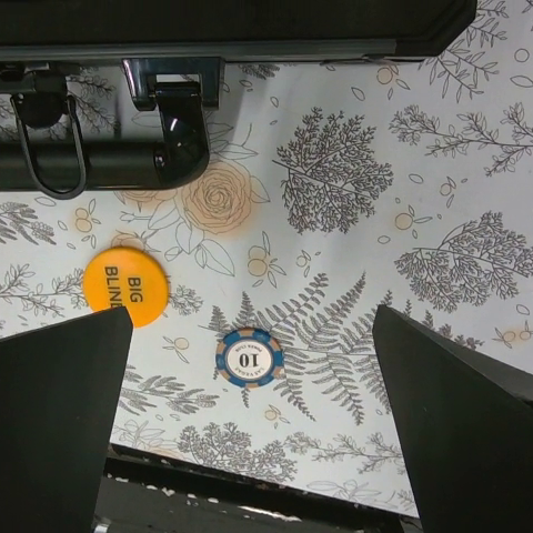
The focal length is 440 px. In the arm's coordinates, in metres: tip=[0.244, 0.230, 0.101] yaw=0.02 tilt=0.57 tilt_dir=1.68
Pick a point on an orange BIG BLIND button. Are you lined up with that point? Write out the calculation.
Orange BIG BLIND button: pixel (121, 278)
Where the gripper would land: (260, 247)
Offset right in the image ≈ -0.077 m
Offset up in the image ≈ -0.016 m
Image right, in the arm's axes = (cos(yaw), sin(yaw)) = (cos(0.02), sin(0.02)) = (1.000, 0.020)
Image up, in the arm's axes = (-sin(yaw), cos(yaw)) = (-0.020, 1.000)
Move = offset right × image right + offset up × image up = -0.077 × (1.000, 0.020) + (-0.016) × (-0.020, 1.000) = (-0.077, -0.018) m
New position = tip + move = (0.244, 0.230) + (-0.077, -0.018) = (0.167, 0.212) m
Distance to move = √((-0.077)² + (-0.018)²) = 0.079 m
Lined up (within 0.02 m)? 0.079 ≥ 0.02, so no
